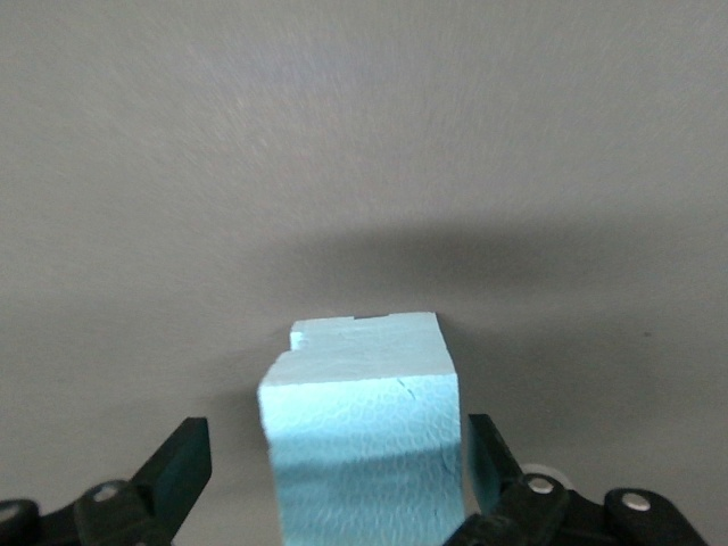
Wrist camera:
1. Compute the displacement from the fingertips to the blue block @ 364,437 in the end-effector frame. Measure in cm. Round it. Spell it out.
One centimetre right / two centimetres up / four centimetres back
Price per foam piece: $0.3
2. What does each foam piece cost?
$0.3 per piece
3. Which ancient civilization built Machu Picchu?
The Inca
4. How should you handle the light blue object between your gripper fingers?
Close your fingers gently and evenly on its sides, since it looks like foam that could dent or crumble.
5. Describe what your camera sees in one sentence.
A light blue, foam-like block sits on a plain grey surface between two black gripper fingers, with soft shadows around it.
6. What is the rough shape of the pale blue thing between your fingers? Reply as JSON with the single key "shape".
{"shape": "rectangular block"}
